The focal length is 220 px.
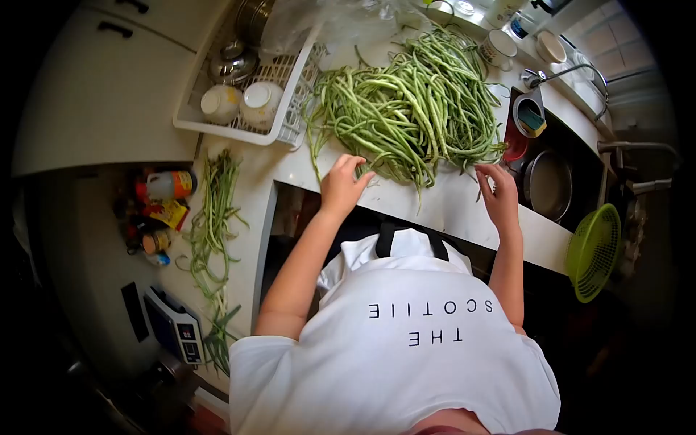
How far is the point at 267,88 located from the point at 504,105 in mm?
600

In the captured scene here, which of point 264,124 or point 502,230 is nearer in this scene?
point 502,230

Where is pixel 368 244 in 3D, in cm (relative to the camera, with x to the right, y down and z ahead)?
(3.9, 6.4, 45.7)

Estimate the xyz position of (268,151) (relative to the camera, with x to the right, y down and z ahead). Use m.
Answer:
(-0.213, -0.165, 0.546)

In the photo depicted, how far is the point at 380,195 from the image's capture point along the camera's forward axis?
1.732 ft

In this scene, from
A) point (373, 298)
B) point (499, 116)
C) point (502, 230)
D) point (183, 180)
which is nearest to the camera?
point (373, 298)

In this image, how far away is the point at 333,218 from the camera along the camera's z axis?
40.0 centimetres

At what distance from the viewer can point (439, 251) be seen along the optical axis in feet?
1.338

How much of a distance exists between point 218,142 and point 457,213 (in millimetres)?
701

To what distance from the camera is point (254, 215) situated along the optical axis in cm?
58.5

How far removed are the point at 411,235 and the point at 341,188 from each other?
173 millimetres

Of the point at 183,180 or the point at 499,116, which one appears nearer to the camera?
the point at 499,116

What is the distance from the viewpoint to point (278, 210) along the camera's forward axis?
1015 mm

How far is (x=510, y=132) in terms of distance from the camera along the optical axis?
2.092 ft

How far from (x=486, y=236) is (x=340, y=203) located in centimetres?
41.0

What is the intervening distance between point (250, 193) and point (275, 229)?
0.488 m

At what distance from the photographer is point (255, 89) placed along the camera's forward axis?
1.273ft

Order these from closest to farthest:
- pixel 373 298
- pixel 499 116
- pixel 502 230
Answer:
1. pixel 373 298
2. pixel 502 230
3. pixel 499 116

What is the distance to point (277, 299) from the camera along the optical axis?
35.5cm

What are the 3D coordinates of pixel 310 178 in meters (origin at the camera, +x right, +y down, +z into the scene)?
(-0.098, -0.088, 0.550)

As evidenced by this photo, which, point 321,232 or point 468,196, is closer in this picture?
point 321,232

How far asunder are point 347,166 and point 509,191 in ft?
1.005

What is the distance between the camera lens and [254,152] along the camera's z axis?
550mm
